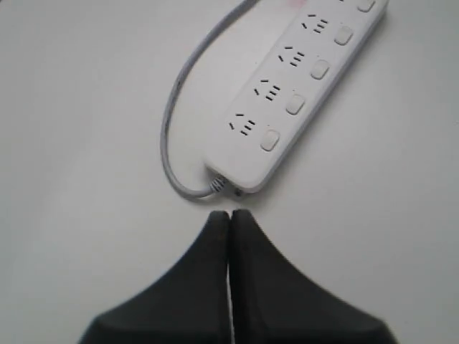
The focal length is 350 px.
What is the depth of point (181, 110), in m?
0.393
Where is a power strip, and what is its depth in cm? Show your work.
Pixel: (280, 99)
Endpoints: (264, 59), (322, 101)
Apparent size = √((322 - 264)² + (101 - 59)²) = 72 px
Physical size ≈ 7.0 cm
Distance = focal length · physical size / apparent size = 350 · 7.0 / 72 = 34.0 cm
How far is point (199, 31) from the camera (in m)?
0.420
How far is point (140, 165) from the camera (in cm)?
38.5
